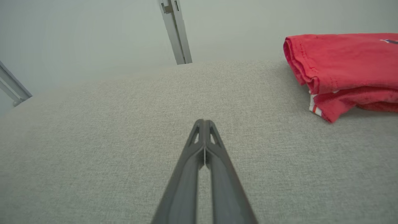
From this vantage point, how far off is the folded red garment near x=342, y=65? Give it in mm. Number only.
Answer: 190
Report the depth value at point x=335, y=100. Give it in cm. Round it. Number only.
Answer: 18
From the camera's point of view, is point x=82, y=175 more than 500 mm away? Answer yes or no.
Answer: no
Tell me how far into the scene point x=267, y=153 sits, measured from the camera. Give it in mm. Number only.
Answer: 171
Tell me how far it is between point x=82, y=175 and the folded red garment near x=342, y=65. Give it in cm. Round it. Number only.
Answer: 37
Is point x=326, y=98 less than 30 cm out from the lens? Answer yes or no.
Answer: yes
